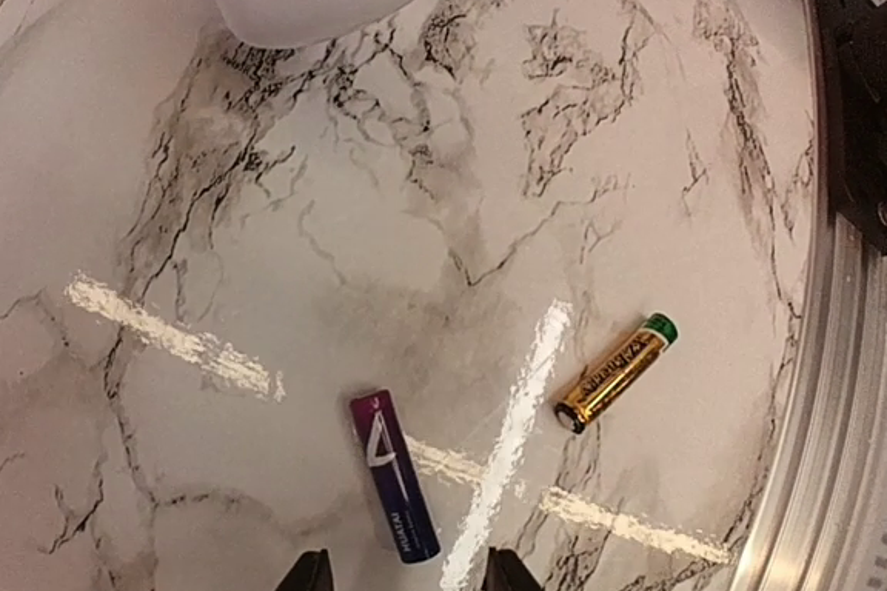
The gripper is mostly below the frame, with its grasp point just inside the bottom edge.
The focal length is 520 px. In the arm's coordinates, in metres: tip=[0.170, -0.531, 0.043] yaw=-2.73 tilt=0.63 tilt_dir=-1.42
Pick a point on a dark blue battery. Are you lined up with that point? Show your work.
Dark blue battery: pixel (394, 476)
Going straight down, the gripper lands at: (391, 544)
Offset right in the image ≈ 0.001 m
Offset up in the image ≈ 0.017 m
Image right, in the arm's axes = (cos(yaw), sin(yaw)) = (cos(-2.73), sin(-2.73)) = (-0.916, -0.400)
Image up, in the arm's axes = (-sin(yaw), cos(yaw)) = (0.400, -0.916)
Move = offset right × image right + offset up × image up = 0.001 × (-0.916, -0.400) + 0.017 × (0.400, -0.916) = (0.006, -0.016) m
Target = tip + move = (0.170, -0.531) + (0.006, -0.016) = (0.176, -0.547) m
Length of the move = √(0.006² + (-0.016)²) = 0.017 m
Lined up (within 0.02 m)? 0.017 < 0.02, so yes
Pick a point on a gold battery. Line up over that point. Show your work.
Gold battery: pixel (615, 374)
Going straight down, the gripper lands at: (391, 544)
Offset right in the image ≈ 0.060 m
Offset up in the image ≈ 0.039 m
Image right, in the arm's axes = (cos(yaw), sin(yaw)) = (cos(-2.73), sin(-2.73)) = (-0.916, -0.400)
Image up, in the arm's axes = (-sin(yaw), cos(yaw)) = (0.400, -0.916)
Move = offset right × image right + offset up × image up = 0.060 × (-0.916, -0.400) + 0.039 × (0.400, -0.916) = (-0.039, -0.060) m
Target = tip + move = (0.170, -0.531) + (-0.039, -0.060) = (0.131, -0.591) m
Length of the move = √((-0.039)² + (-0.060)²) = 0.072 m
Lined up before the move (within 0.02 m)? 0.072 ≥ 0.02, so no
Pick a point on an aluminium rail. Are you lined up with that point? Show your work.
Aluminium rail: pixel (826, 387)
Going straight down, the gripper lands at: (391, 544)
Offset right in the image ≈ 0.170 m
Offset up in the image ≈ 0.029 m
Image right, in the arm's axes = (cos(yaw), sin(yaw)) = (cos(-2.73), sin(-2.73)) = (-0.916, -0.400)
Image up, in the arm's axes = (-sin(yaw), cos(yaw)) = (0.400, -0.916)
Move = offset right × image right + offset up × image up = 0.170 × (-0.916, -0.400) + 0.029 × (0.400, -0.916) = (-0.144, -0.095) m
Target = tip + move = (0.170, -0.531) + (-0.144, -0.095) = (0.026, -0.626) m
Length of the move = √((-0.144)² + (-0.095)²) = 0.173 m
Lined up (within 0.02 m)? 0.173 ≥ 0.02, so no
